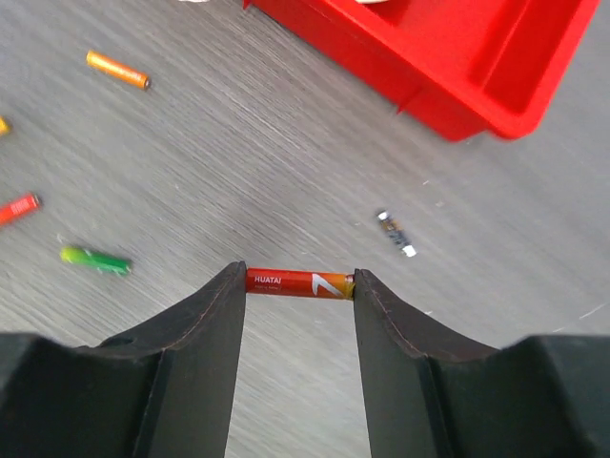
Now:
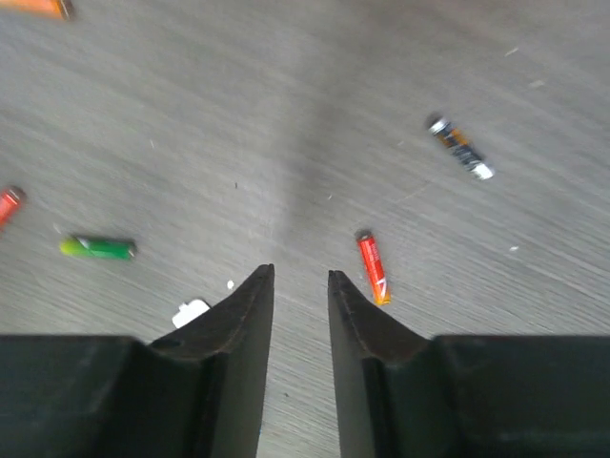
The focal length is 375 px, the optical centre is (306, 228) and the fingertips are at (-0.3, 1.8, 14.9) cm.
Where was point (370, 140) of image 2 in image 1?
[338, 218]
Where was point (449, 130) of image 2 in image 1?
[390, 219]
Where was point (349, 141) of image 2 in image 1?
[323, 216]
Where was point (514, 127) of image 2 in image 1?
[426, 227]
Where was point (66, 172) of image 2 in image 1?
[93, 193]
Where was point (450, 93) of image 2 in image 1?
[391, 198]
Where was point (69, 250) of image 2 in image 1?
[70, 257]
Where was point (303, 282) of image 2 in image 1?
[269, 320]
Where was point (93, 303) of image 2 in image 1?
[65, 318]
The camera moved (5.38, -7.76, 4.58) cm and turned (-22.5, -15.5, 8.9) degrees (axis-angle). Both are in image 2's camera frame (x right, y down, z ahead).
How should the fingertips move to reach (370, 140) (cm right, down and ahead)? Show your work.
In image 1: (338, 218)
Lens distortion: small
With the camera's turn undone = (338, 218) rotated by (22.5, 15.5, -8.9) degrees = (440, 39)
Parallax in y = 39 - 140 = -101 px
Pixels from centre = 39 - 228 = -189 px
Depth = (focal length * move down - pixels from centre * move ahead) / parallax = (375 * (-7.76) - (-189) * 4.58) / (-101) = (-2910 - (-865.62)) / (-101) = -2044.38 / (-101) = 20.2 cm
Right of the camera = (x - centre x) * depth / focal length = (370 - 306) * 20.2 / 375 = 3.4 cm
Down from the camera = (y - centre y) * depth / focal length = (140 - 228) * 20.2 / 375 = -4.7 cm
Offset = (right, down, depth) - fingertips = (3.4, -4.7, 20.2) - (-0.3, 1.8, 14.9) = (3.7, -6.5, 5.3) cm
Would the fingertips close on that exact spot? no
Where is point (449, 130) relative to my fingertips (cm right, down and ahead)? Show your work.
In image 1: (390, 219)
Lens distortion: small
With the camera's turn undone = (390, 219) rotated by (22.5, 15.5, -8.9) degrees = (507, 25)
Parallax in y = 25 - 130 = -105 px
Pixels from centre = 25 - 228 = -203 px
Depth = (focal length * move down - pixels from centre * move ahead) / parallax = (375 * (-7.76) - (-203) * 4.58) / (-105) = (-2910 - (-929.74)) / (-105) = -1980.26 / (-105) = 18.9 cm
Right of the camera = (x - centre x) * depth / focal length = (449 - 306) * 18.9 / 375 = 7.2 cm
Down from the camera = (y - centre y) * depth / focal length = (130 - 228) * 18.9 / 375 = -4.9 cm
Offset = (right, down, depth) - fingertips = (7.2, -4.9, 18.9) - (-0.3, 1.8, 14.9) = (7.5, -6.7, 4.0) cm
Would the fingertips close on that exact spot? no
